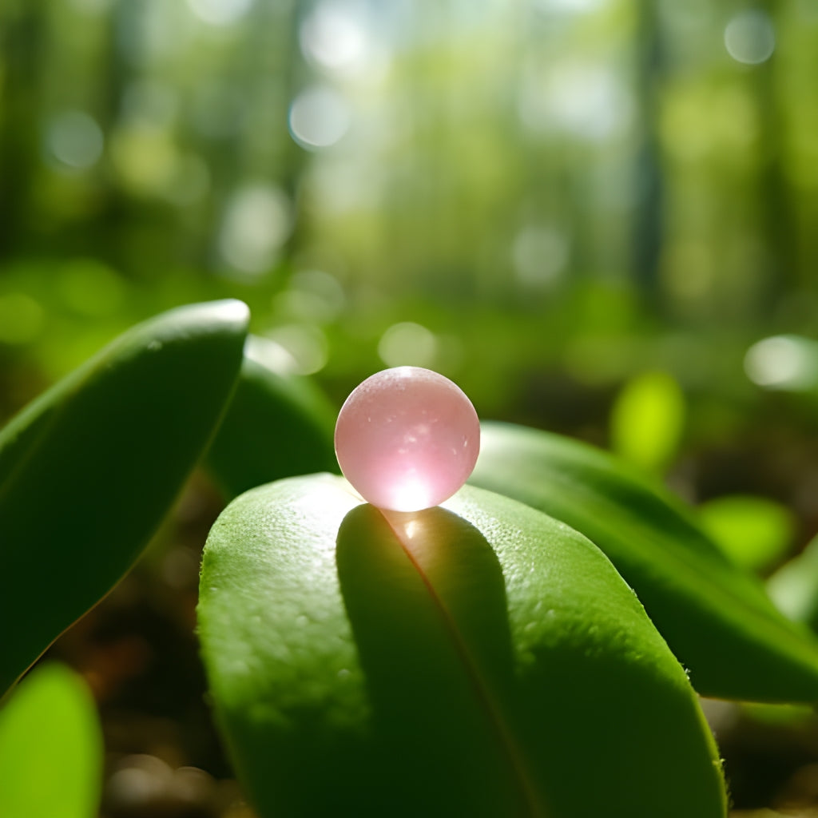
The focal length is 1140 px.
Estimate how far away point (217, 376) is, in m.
0.101
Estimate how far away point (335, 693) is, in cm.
8.0
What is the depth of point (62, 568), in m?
0.095
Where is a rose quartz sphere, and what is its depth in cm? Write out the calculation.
Location: (407, 438)
Edges: (348, 479), (466, 398)
Size in pixels = √((466 - 348)² + (479 - 398)²) = 143 px
Actual size ≈ 1.2 cm
Distance = focal length · actual size / size in pixels = 1140 · 1.2 / 143 = 9.6 cm
